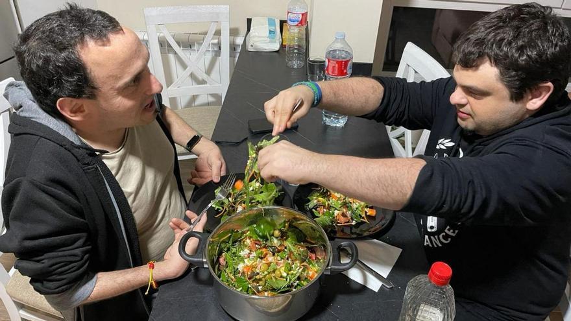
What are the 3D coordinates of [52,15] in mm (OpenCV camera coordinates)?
(-600, -375, 1009)

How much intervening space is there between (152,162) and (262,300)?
2.44 ft

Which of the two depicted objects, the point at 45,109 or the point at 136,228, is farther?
the point at 136,228

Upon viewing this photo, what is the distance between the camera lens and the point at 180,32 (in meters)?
2.70

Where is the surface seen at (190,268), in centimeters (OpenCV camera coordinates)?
(-25, 28, 103)

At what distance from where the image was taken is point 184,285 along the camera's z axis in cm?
97

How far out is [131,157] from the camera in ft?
4.07

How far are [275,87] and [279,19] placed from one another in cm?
81

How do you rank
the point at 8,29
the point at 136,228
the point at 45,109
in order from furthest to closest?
the point at 8,29, the point at 136,228, the point at 45,109

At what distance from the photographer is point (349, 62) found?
1.70 meters

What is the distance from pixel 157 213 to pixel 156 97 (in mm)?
418

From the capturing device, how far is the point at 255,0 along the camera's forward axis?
2557mm

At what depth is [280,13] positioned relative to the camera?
102 inches

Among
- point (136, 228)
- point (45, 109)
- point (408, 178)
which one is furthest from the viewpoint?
point (136, 228)

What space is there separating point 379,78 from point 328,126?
11.8 inches

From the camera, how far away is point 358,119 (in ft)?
5.47

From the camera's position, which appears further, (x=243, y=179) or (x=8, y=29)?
(x=8, y=29)

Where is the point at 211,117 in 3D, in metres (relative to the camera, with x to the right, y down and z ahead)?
(-0.44, -0.26, 2.34)

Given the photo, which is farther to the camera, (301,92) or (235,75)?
(235,75)

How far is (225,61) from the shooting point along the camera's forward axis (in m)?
2.43

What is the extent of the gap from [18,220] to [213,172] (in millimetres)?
565

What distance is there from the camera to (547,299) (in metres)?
1.02

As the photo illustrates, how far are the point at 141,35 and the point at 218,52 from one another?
52cm
